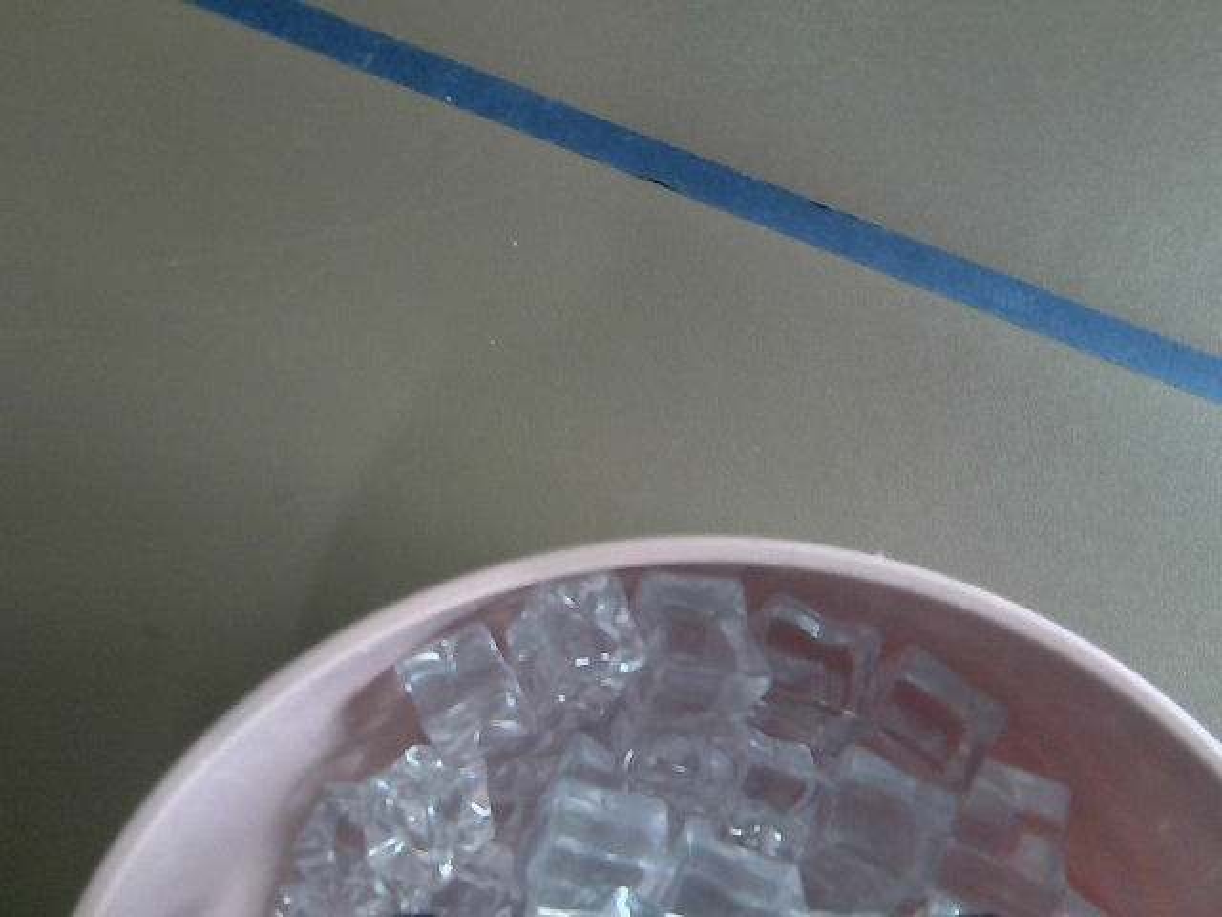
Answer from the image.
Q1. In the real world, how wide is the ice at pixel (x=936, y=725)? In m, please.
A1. Approximately 0.023 m.

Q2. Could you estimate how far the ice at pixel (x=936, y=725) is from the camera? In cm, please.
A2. Close to 17.0 cm.

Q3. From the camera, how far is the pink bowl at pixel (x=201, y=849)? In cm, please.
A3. 14.6 cm.

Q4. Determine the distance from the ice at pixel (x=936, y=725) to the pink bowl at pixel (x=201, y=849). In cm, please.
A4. Roughly 13.3 cm.

